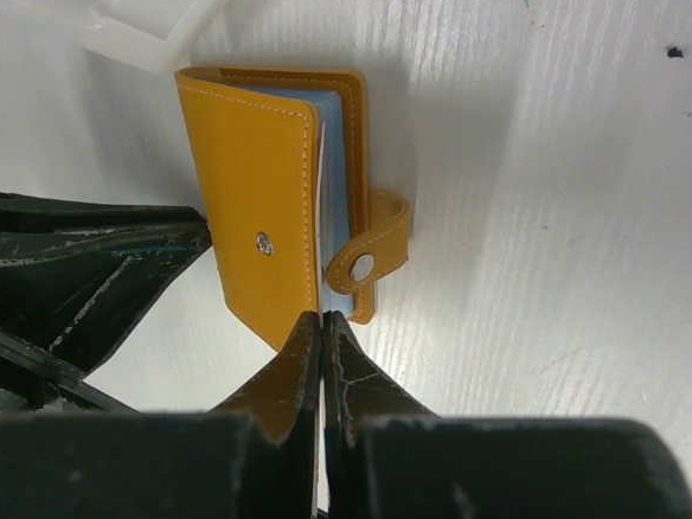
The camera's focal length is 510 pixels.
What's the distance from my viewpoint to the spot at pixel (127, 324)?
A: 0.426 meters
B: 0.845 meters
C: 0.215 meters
C
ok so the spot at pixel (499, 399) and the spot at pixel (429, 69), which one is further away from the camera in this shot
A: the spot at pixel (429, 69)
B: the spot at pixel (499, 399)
B
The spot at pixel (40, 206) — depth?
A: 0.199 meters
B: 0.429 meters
A
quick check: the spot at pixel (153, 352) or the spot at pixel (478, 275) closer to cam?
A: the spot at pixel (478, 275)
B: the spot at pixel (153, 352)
A
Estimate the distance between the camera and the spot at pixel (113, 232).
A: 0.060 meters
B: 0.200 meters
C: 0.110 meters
B
